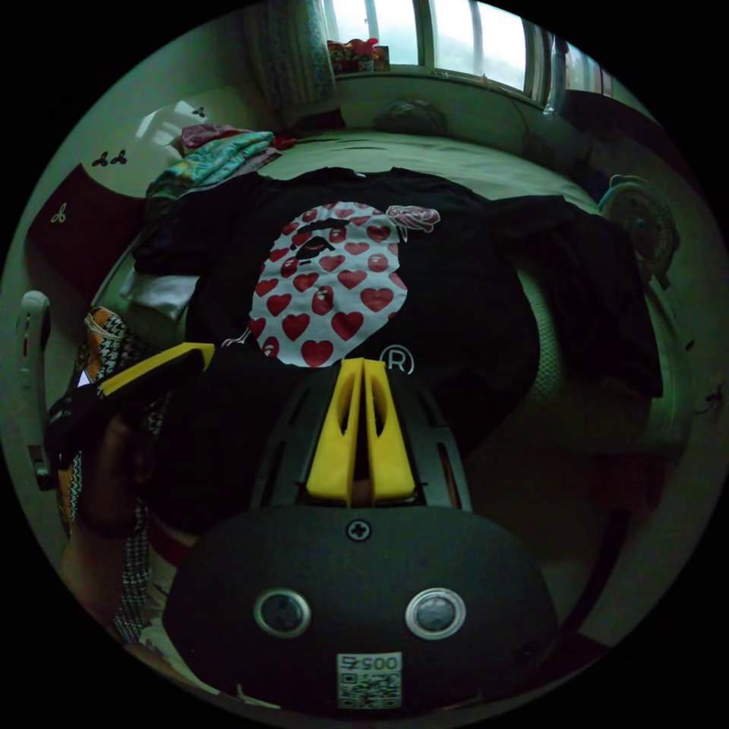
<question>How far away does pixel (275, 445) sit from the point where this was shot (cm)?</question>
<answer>It's roughly 7.0cm from the lens.</answer>
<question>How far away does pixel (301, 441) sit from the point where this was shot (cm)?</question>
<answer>It's roughly 7.2cm from the lens.</answer>
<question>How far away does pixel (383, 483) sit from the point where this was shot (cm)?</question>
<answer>It's roughly 6.2cm from the lens.</answer>
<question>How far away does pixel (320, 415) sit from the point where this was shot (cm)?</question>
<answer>It's roughly 8.1cm from the lens.</answer>
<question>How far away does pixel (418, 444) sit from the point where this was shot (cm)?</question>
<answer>It's roughly 7.2cm from the lens.</answer>
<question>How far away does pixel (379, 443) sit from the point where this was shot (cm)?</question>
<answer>It's roughly 7.3cm from the lens.</answer>
